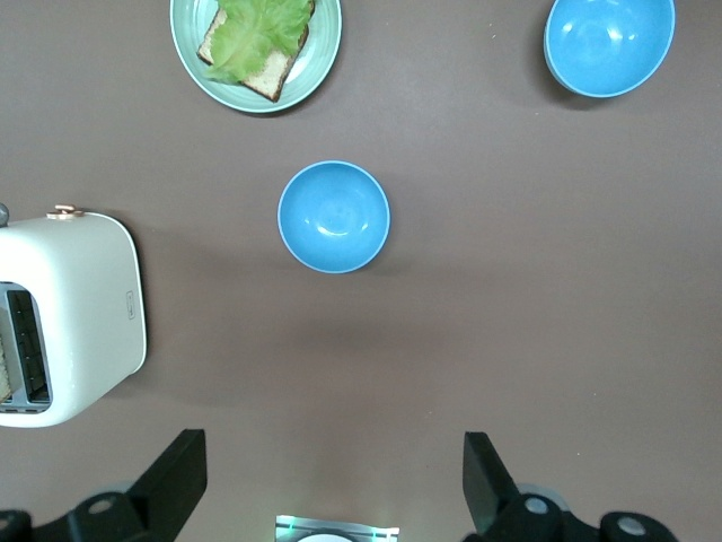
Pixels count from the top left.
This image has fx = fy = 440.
For the log: distance between point (447, 220) and point (499, 220)?
(A) 0.067 metres
(B) 0.037 metres
Answer: A
whats closer to the camera point (547, 119) or point (348, 403)
(A) point (348, 403)
(B) point (547, 119)
Answer: B
Estimate how far from the lens point (115, 81) is.
(A) 0.299 metres
(B) 0.544 metres
(C) 0.164 metres
Answer: B
Which is nearer to us in this shot, point (569, 227) or point (38, 497)?
(A) point (38, 497)
(B) point (569, 227)
Answer: B
distance camera point (499, 220)
(A) 0.567 metres
(B) 1.086 metres
Answer: A
